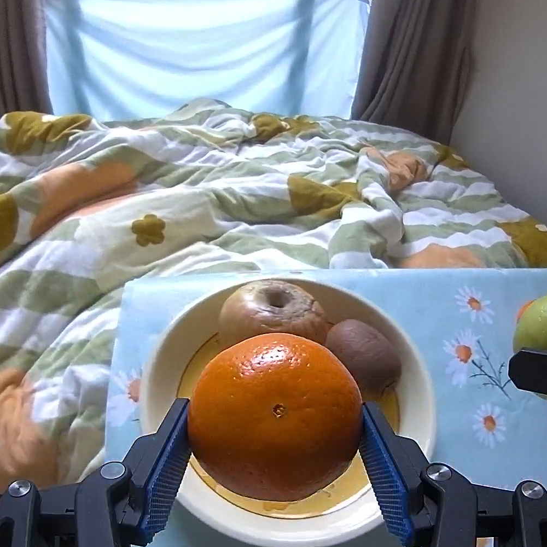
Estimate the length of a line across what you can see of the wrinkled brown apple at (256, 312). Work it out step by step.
Real size ≈ 6.7 cm
Endpoints: (219, 314), (323, 310)
Size in the image = √((323 − 219)² + (314 − 310)²) = 104 px
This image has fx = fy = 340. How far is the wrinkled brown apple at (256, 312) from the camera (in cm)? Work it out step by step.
Depth = focal length × real size / size in the image = 340 × 6.7 / 104 = 21.9 cm
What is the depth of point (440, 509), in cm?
6.0
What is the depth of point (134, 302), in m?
0.286
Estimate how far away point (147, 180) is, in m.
0.694
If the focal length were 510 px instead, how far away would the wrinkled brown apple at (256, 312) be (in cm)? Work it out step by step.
Depth = focal length × real size / size in the image = 510 × 6.7 / 104 = 32.9 cm
